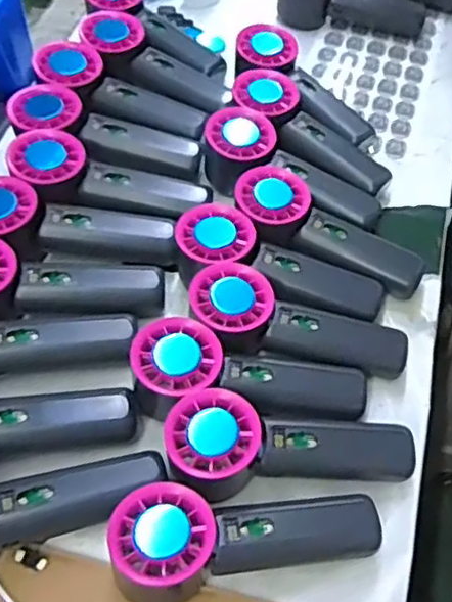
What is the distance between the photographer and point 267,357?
1.502 feet

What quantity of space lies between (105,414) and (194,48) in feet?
1.164

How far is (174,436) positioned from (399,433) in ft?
0.472

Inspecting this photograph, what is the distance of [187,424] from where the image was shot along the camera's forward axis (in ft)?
1.358

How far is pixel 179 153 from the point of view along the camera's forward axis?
57.8 centimetres

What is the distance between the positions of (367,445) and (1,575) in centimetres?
23.2

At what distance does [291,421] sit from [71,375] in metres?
0.154

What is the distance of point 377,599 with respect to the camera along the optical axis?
0.398m

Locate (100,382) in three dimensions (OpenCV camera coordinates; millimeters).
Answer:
(-83, 56, 469)

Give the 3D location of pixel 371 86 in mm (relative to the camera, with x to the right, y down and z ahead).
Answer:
(149, -217, 672)

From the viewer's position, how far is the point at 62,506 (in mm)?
407

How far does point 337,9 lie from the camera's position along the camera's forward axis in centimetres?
70.9

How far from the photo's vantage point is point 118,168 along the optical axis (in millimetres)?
560

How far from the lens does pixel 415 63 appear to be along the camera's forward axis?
2.227 feet

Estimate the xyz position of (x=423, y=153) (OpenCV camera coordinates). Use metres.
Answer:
(0.187, -0.138, 0.618)

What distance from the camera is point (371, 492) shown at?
434 mm

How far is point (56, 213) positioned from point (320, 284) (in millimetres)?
207

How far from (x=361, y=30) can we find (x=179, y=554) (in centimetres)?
57.1
